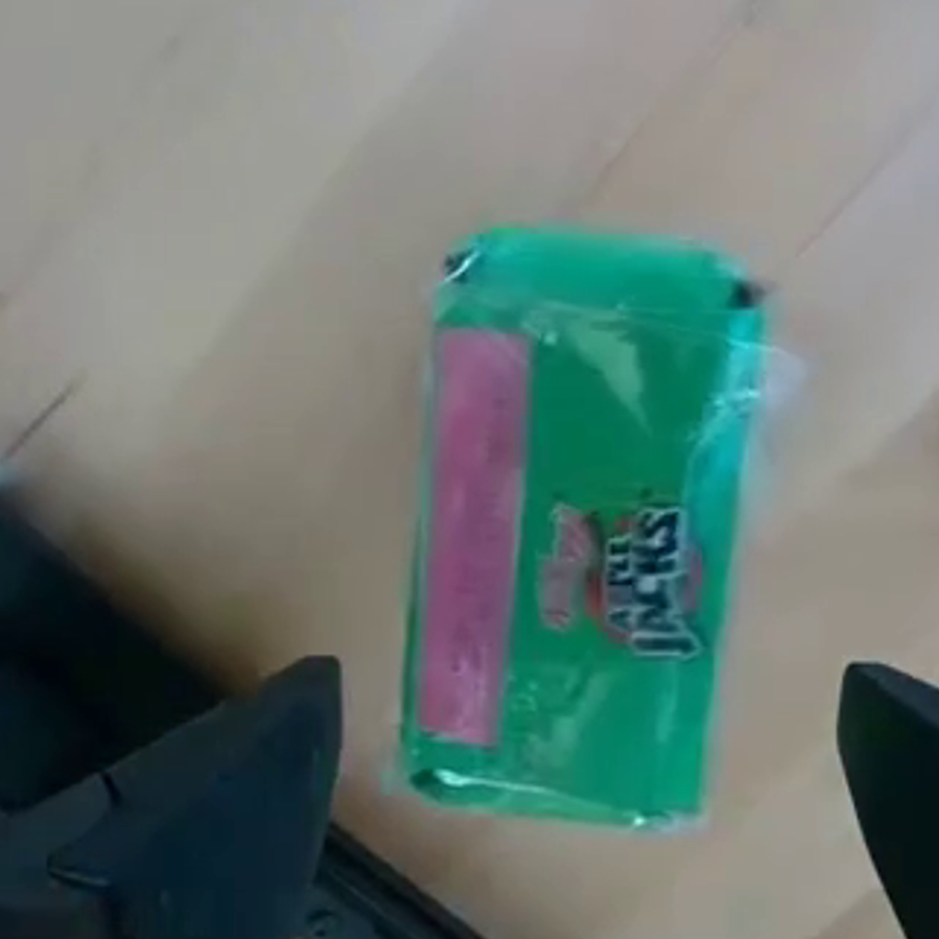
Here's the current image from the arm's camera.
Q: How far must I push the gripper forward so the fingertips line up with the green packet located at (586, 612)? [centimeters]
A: 1.1 centimeters
